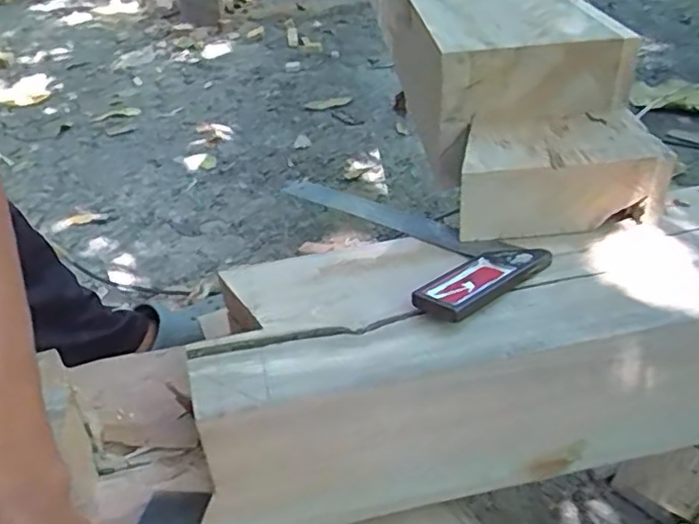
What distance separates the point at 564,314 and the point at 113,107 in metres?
1.557

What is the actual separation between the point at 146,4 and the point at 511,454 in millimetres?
2575

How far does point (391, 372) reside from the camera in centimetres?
40.5

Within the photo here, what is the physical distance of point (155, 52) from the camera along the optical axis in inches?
83.08

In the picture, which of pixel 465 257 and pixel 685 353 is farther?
pixel 465 257

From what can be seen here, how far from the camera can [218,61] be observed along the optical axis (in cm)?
201.0

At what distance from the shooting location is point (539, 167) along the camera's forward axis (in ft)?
1.650

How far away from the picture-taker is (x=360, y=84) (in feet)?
5.883

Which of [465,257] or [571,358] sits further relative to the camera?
[465,257]

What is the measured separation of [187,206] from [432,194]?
1.601ft

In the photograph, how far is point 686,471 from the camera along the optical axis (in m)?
0.680

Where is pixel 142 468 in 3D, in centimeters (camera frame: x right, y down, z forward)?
(-14.4, 14.3, 44.1)

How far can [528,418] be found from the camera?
438mm

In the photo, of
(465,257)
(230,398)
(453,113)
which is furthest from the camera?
(453,113)

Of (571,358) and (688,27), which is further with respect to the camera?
(688,27)

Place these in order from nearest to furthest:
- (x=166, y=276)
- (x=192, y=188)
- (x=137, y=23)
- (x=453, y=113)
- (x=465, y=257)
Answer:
(x=465, y=257), (x=453, y=113), (x=166, y=276), (x=192, y=188), (x=137, y=23)

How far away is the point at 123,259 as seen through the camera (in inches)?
43.97

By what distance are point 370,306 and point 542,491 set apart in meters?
0.384

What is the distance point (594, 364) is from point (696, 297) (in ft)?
0.305

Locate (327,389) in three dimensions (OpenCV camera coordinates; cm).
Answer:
(-1.4, 8.1, 40.1)

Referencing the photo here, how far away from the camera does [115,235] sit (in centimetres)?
118.2

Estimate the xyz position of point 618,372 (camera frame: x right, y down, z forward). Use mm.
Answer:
(183, 76, 434)

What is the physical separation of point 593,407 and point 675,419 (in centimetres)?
8.3
